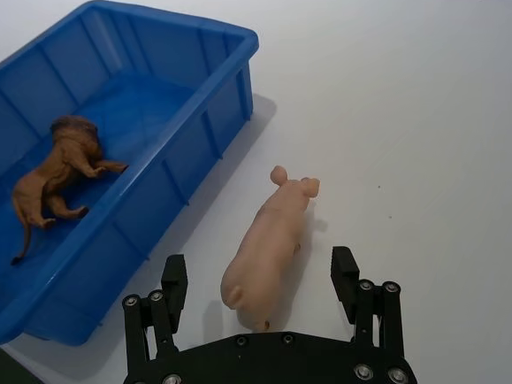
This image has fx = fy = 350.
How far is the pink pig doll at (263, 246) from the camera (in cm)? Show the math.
Actual size ≈ 3.1 cm
Edge pixels: (243, 238), (295, 258)
Apparent size = sqrt((295 - 243)^2 + (258 - 238)^2) = 56 px
Distance = focal length * actual size / apparent size = 350 * 3.1 / 56 = 19.4 cm
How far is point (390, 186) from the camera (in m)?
0.250
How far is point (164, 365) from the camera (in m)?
0.103
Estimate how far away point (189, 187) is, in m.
0.254
